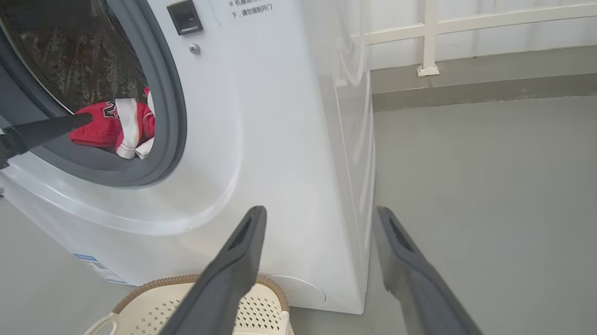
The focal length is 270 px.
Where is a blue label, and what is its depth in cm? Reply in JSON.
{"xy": [98, 266], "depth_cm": 52.0}
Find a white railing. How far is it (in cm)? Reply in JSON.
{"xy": [508, 17], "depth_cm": 75.9}
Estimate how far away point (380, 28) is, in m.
0.858
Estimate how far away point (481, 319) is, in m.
0.383
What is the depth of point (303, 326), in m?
0.432
